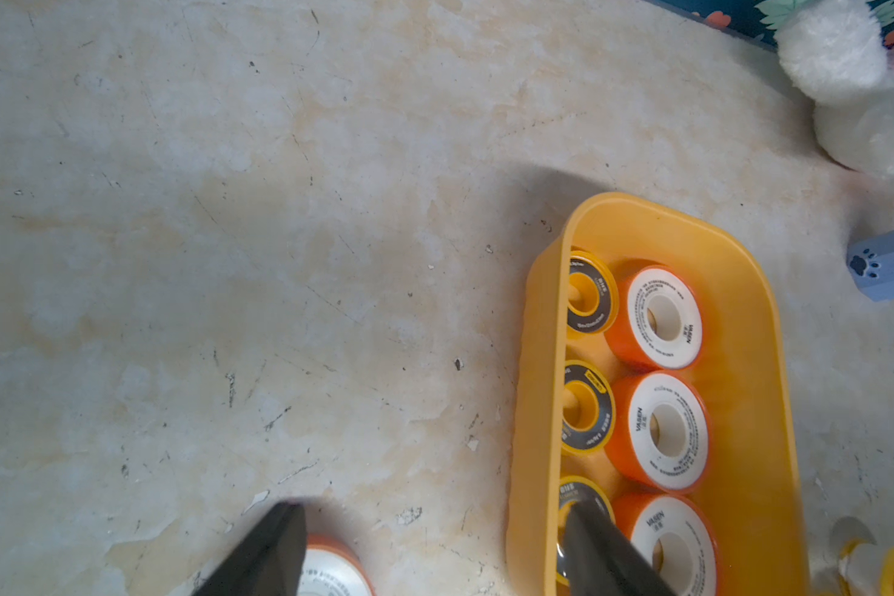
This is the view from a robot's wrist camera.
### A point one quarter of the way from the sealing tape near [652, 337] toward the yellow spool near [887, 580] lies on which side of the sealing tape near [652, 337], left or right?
right

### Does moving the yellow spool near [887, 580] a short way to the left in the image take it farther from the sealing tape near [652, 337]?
no

